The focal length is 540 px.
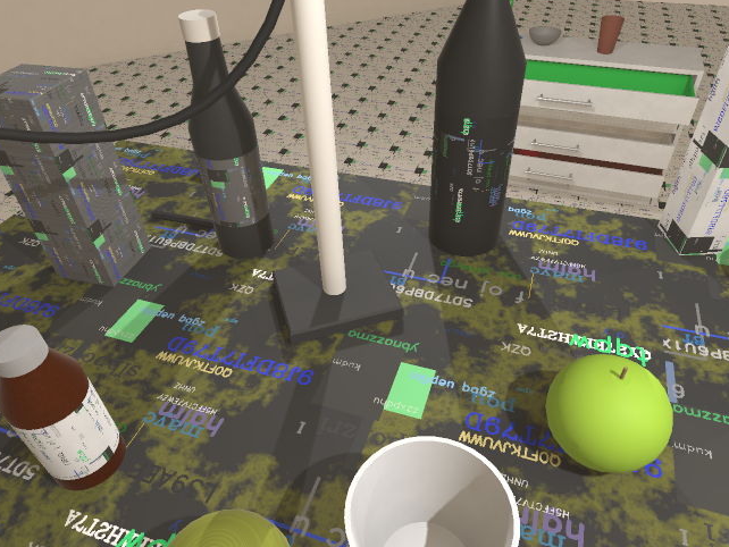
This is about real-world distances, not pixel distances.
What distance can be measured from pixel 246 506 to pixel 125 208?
1.064 feet

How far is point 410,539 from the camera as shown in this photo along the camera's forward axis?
0.343 metres

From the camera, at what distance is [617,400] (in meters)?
0.338

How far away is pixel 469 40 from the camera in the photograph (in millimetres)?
438

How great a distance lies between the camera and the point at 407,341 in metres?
0.477

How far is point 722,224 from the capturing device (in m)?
0.526

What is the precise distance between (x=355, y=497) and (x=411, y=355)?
182 millimetres

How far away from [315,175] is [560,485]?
286 millimetres

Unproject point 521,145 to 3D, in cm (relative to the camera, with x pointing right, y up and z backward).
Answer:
(57.0, 46.3, -197.1)

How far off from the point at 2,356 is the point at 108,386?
14.7cm

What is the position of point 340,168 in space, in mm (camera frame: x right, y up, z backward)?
(-103, 451, -2344)

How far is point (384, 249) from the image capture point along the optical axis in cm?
57.7

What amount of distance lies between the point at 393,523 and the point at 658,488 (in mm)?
183

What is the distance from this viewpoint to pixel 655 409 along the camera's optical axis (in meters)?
0.337

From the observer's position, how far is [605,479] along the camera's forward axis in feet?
1.224

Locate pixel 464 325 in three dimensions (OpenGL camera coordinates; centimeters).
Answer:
(9.1, -4.6, -48.9)

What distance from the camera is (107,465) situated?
0.382 m

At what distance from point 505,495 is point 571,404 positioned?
9.2 cm
